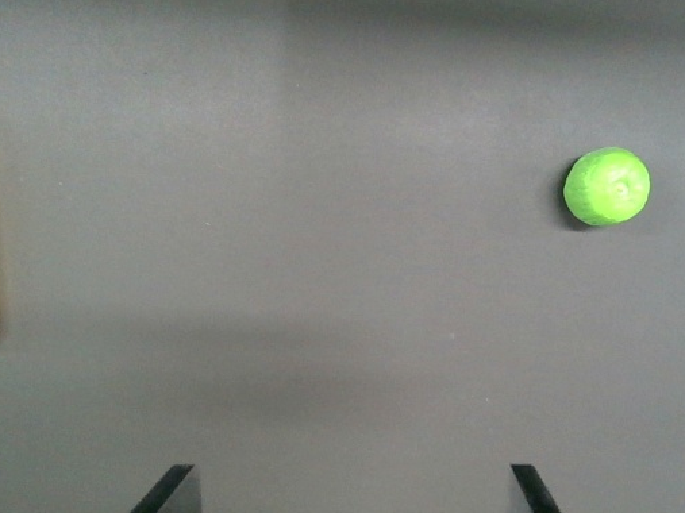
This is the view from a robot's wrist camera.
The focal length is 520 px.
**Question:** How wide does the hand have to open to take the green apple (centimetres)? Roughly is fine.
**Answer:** 8 centimeters

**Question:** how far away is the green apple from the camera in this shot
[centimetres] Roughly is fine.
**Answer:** 47 centimeters

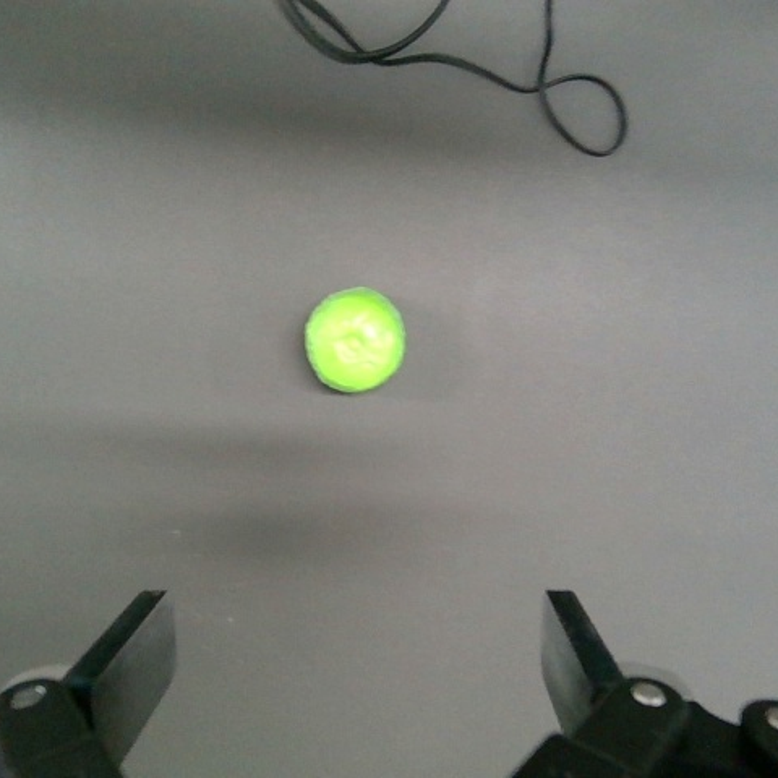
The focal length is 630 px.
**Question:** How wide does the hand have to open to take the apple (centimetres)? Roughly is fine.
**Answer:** 7 centimeters

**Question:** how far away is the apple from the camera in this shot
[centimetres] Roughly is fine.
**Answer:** 42 centimeters

